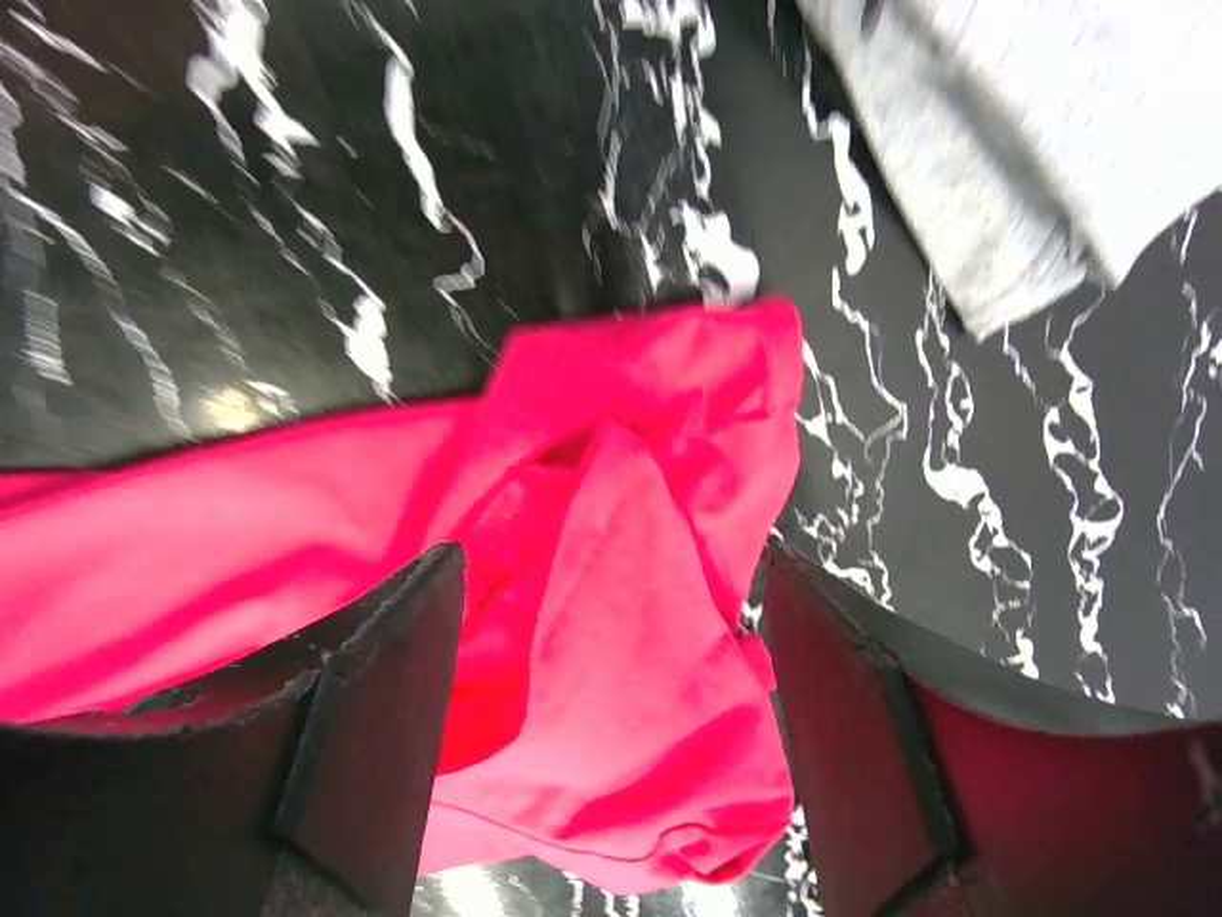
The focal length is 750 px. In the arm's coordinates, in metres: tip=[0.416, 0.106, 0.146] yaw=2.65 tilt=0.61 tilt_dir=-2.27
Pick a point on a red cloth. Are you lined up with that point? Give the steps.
Red cloth: pixel (613, 482)
Spot straight below the gripper: (565, 435)
Error right in the image ≈ 0.015 m
Error up in the image ≈ -0.013 m
Image right, in the arm's axes = (cos(yaw), sin(yaw)) = (cos(2.65), sin(2.65)) = (-0.882, 0.472)
Image up, in the arm's axes = (-sin(yaw), cos(yaw)) = (-0.472, -0.882)
Move = error right × image right + error up × image up = 0.015 × (-0.882, 0.472) + (-0.013) × (-0.472, -0.882) = (-0.007, 0.019) m
Target = tip + move = (0.416, 0.106) + (-0.007, 0.019) = (0.409, 0.125) m
Length of the move = √((-0.007)² + 0.019²) = 0.02025 m
Lined up (within 0.02 m)? 0.02025 ≥ 0.02, so no
